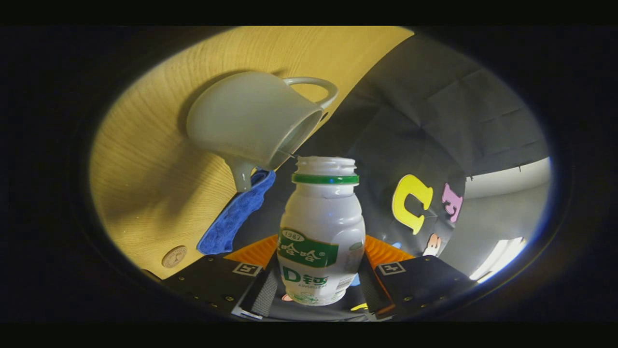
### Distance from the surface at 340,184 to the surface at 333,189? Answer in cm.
0.5cm

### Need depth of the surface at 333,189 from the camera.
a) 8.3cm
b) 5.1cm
a

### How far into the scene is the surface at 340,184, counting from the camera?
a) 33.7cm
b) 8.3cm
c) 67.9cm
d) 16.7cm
b

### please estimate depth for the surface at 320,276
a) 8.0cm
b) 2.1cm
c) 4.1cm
a

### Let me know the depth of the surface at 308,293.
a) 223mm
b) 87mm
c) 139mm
b

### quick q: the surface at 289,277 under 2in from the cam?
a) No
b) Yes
a

